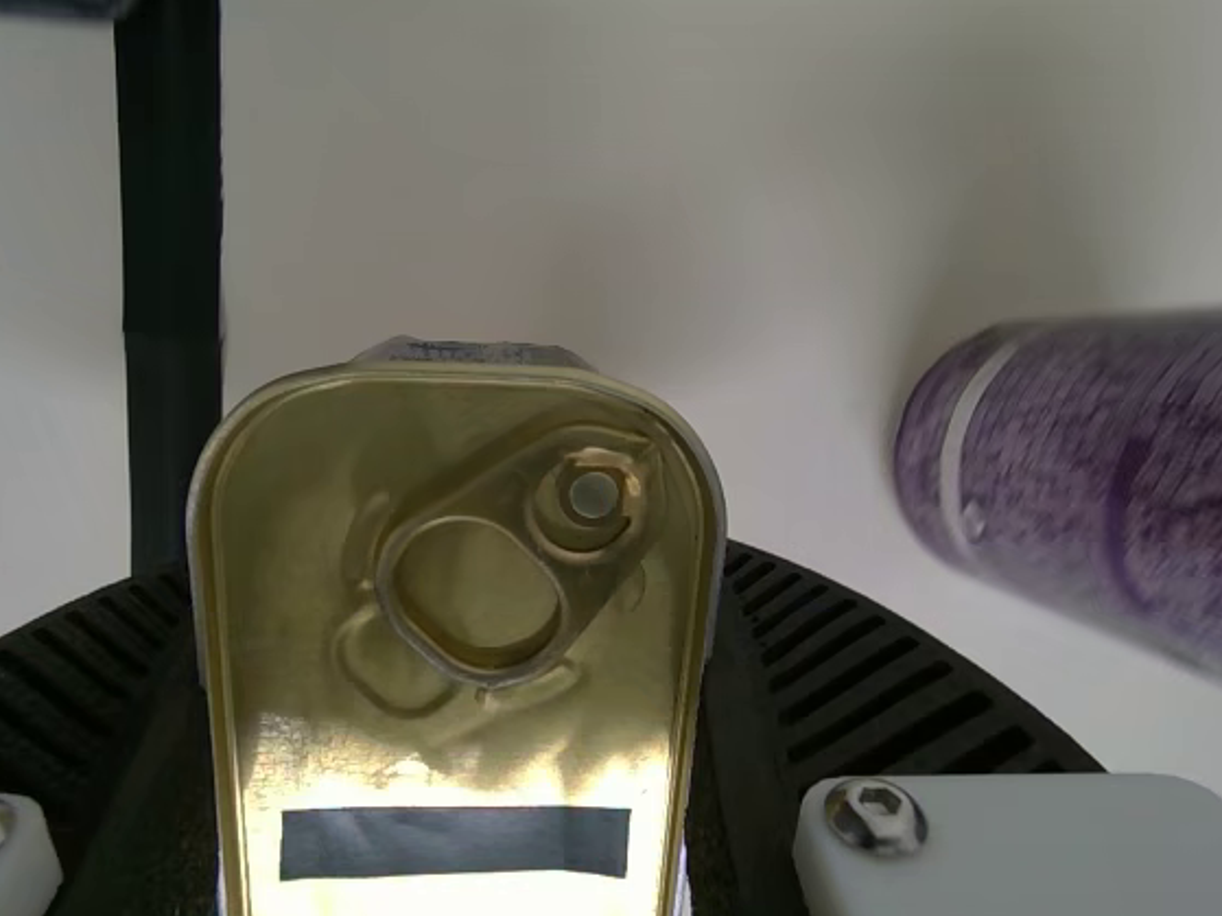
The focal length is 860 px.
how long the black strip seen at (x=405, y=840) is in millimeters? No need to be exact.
37
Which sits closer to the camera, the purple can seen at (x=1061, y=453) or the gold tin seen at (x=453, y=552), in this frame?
gold tin
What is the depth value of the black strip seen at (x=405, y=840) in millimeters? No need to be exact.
92
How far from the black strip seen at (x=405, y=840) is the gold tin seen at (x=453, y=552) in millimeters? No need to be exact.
33
